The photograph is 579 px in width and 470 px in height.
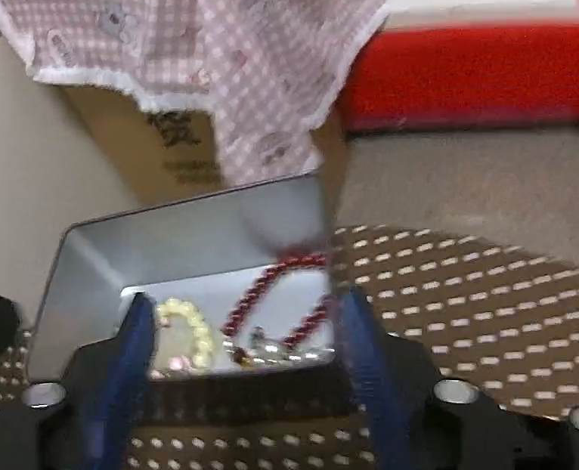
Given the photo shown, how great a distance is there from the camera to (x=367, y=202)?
47.07 inches

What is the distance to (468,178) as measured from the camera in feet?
3.77

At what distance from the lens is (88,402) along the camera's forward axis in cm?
7.8

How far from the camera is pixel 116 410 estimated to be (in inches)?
3.19

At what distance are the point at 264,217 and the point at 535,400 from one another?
0.16 m

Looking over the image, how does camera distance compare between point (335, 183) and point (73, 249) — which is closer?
point (73, 249)

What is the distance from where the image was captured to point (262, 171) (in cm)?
71.7

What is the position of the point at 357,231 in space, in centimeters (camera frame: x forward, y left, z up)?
(27.2, -4.0, 0.2)

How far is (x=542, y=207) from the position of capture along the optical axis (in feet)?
3.39

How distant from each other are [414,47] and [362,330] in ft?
3.51

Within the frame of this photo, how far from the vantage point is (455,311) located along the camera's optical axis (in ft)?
0.73

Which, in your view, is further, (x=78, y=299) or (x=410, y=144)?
(x=410, y=144)

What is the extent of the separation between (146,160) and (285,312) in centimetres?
82.4

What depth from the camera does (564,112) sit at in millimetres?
1065

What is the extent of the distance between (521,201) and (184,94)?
2.771 feet

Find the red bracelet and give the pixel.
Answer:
[283, 288]

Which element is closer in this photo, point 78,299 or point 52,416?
point 52,416

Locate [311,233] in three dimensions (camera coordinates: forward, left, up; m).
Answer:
(0.249, -0.012, 0.001)
